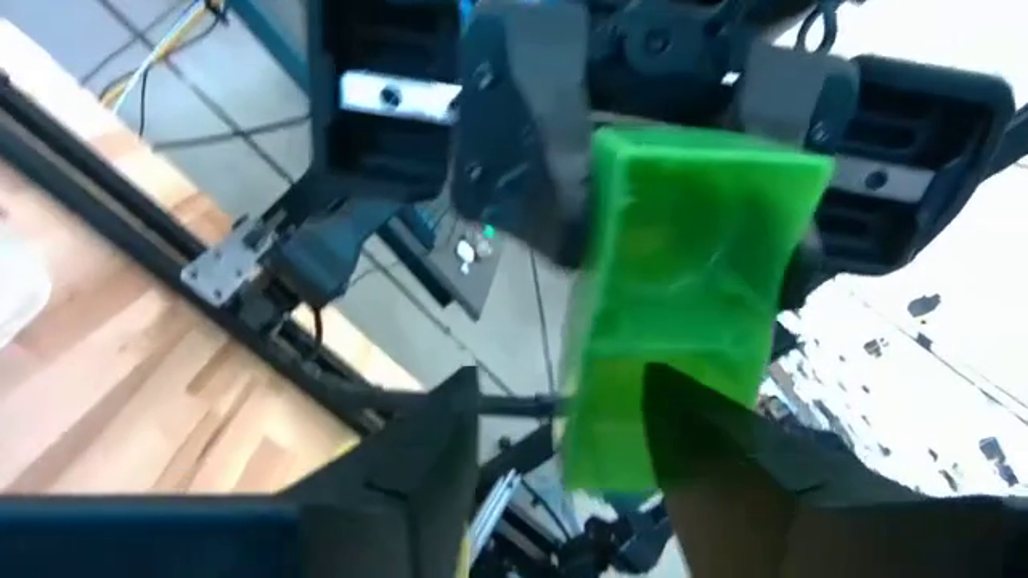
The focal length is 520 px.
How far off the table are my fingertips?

400 mm.

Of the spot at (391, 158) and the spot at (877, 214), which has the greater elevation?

The spot at (877, 214).

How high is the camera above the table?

435 mm.

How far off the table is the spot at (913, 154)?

504 mm.

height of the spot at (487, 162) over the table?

408 mm.

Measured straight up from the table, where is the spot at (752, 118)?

466 mm.

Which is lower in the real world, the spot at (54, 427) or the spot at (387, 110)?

The spot at (54, 427).

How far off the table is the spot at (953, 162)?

509 mm.

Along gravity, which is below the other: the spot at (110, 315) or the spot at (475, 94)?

The spot at (110, 315).

